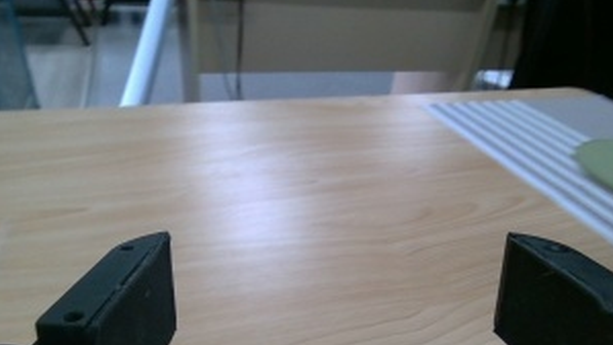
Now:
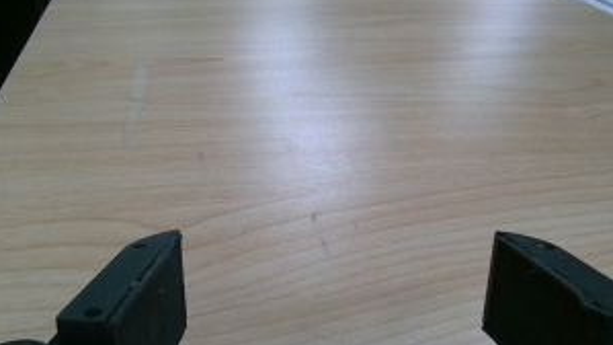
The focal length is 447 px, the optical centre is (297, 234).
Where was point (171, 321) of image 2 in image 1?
on the gripper
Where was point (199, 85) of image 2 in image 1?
[56, 242]
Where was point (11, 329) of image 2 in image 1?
out of view
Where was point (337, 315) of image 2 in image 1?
out of view
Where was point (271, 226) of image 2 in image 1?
out of view
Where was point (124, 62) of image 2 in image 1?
out of view
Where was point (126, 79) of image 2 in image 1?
out of view
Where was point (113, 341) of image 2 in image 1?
on the gripper
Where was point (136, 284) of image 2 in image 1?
on the gripper
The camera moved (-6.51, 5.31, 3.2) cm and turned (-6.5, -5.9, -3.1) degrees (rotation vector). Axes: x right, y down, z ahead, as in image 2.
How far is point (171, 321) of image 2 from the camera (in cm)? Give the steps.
Match in image 1: it moves with the camera, so can't triangulate
Estimated depth ≈ 9.1 cm
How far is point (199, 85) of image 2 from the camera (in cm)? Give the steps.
Match in image 1: (56, 242)
Lens distortion: small
With the camera's turn undone = (56, 242) rotated by (6.5, 5.9, 3.1) degrees = (113, 181)
Parallax in y = 181 − 85 = 96 px
Pixels from centre = 181 − 234 = -53 px
Depth = (focal length × move down − pixels from centre × move ahead) ÷ parallax = (447 × 5.31 − (-53) × 3.2) ÷ 96 = (2373.57 − (-169.6)) ÷ 96 = 2543.17 ÷ 96 = 26.5 cm
